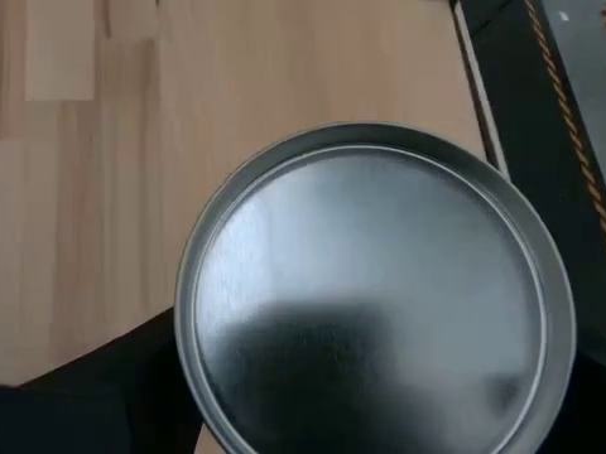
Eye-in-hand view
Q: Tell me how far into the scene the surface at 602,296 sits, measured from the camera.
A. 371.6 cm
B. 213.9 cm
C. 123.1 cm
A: C
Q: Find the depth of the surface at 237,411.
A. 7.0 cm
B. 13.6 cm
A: A
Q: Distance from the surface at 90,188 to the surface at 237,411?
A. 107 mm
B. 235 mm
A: B
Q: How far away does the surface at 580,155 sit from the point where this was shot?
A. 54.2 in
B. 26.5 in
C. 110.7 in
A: A
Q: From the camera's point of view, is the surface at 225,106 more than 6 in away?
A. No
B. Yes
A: B
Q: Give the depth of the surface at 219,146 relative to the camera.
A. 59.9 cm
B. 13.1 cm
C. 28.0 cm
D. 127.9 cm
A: C
